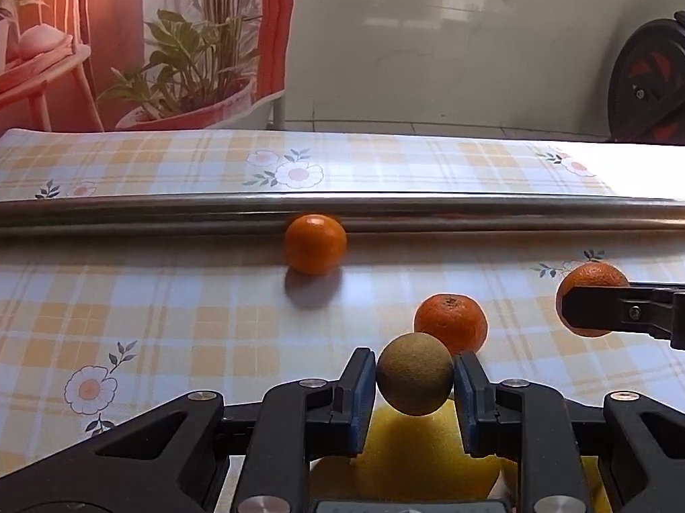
Of the brown fruit at (415,377) and the steel tube, is the brown fruit at (415,377) the one that isn't nearer the camera?
no
To make the brown fruit at (415,377)'s bounding box enclose the steel tube as well, do you extend it on the left or right side?
left
Which side of the frame, left or right, would you cut away to lose the brown fruit at (415,377) while keeping the steel tube?
right
If the smooth orange at (314,244) and the brown fruit at (415,377) swapped places, would the smooth orange at (314,244) look smaller to the camera afterward?
no
